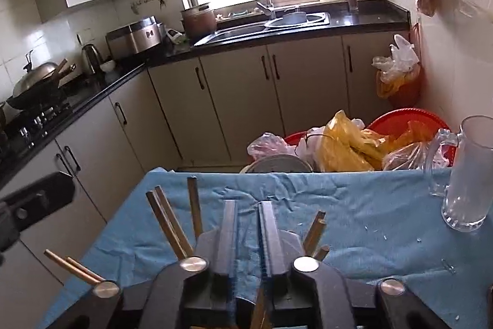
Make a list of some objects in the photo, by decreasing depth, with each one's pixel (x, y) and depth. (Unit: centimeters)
1. silver rice cooker: [137, 37]; 146.8 cm
2. stainless steel sink: [297, 20]; 141.2 cm
3. metal cooking pot: [39, 82]; 103.9 cm
4. white plastic bag: [404, 59]; 92.7 cm
5. white plastic bag: [268, 144]; 90.8 cm
6. yellow plastic bag: [343, 147]; 74.9 cm
7. white plastic bag: [412, 156]; 68.8 cm

